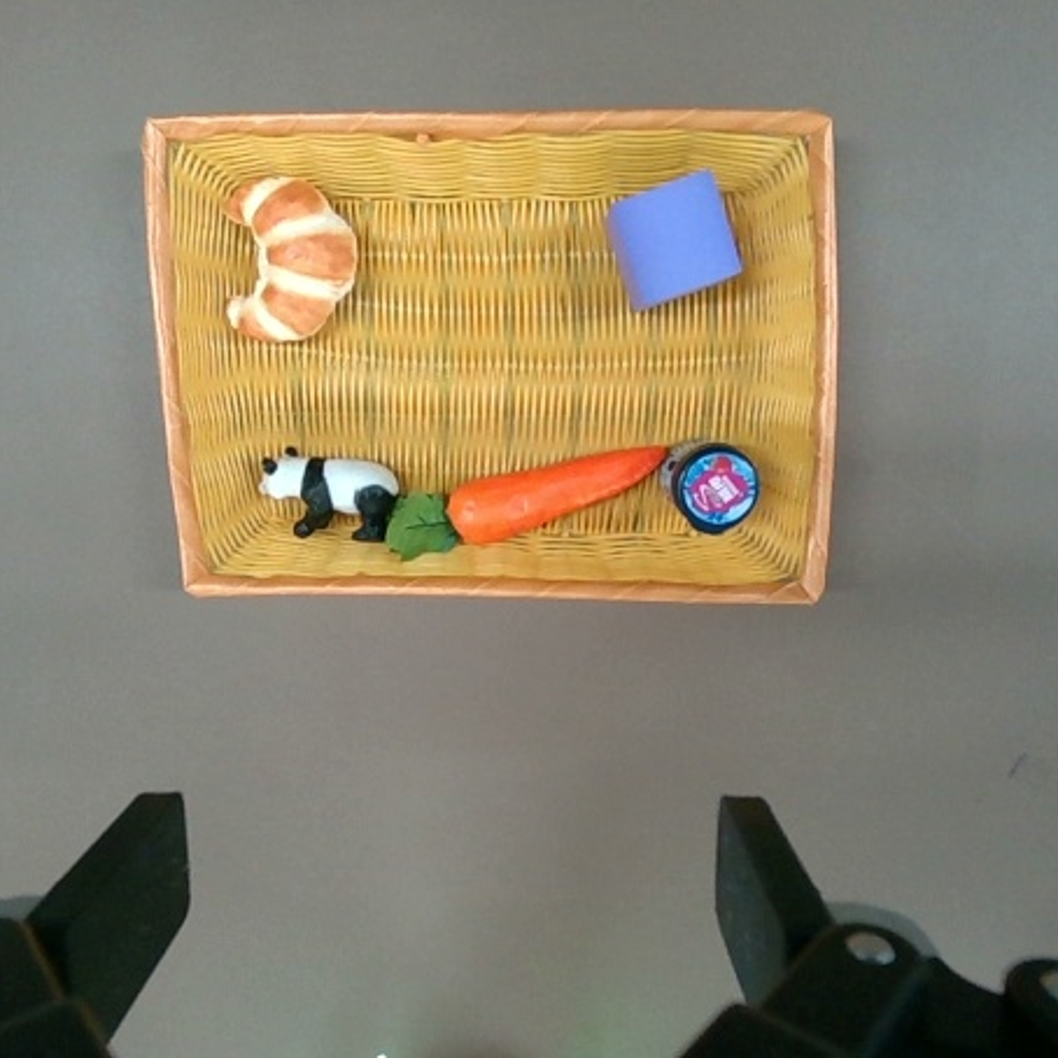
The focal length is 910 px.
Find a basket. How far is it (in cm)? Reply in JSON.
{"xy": [488, 348], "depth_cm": 58.6}
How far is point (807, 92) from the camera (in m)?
0.559
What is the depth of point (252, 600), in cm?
62.5
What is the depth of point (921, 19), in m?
0.550
